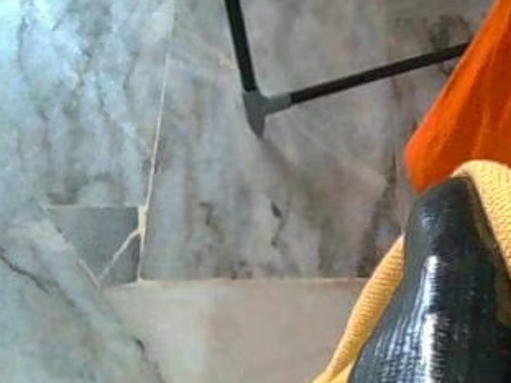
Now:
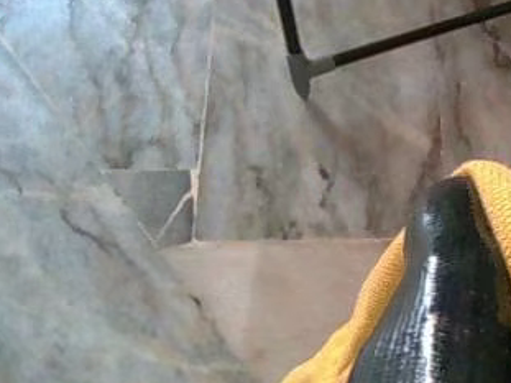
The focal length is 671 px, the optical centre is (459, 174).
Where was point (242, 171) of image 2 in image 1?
[192, 209]
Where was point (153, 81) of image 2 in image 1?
[103, 115]
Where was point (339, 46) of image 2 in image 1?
[295, 84]
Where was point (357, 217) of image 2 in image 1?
[309, 257]
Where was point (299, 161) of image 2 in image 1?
[252, 200]
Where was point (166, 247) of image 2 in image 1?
[109, 286]
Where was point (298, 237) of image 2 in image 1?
[247, 277]
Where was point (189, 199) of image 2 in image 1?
[136, 237]
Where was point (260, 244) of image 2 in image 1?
[208, 284]
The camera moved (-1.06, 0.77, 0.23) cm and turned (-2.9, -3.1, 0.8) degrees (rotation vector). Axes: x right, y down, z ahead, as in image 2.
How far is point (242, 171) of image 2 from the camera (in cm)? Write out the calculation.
In image 1: (192, 209)
Lens distortion: small
Corrected for the turn = (192, 209) rotated by (2.9, 3.1, -0.8) degrees = (234, 178)
Disparity in x = 234 − 242 = -8 px, too small to triangulate
Estimated depth ≈ 82.0 cm
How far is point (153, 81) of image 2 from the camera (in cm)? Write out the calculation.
In image 1: (103, 115)
Lens distortion: small
Corrected for the turn = (103, 115) rotated by (2.9, 3.1, -0.8) degrees = (145, 87)
Disparity in x = 145 − 153 = -8 px, too small to triangulate
Estimated depth ≈ 85.3 cm
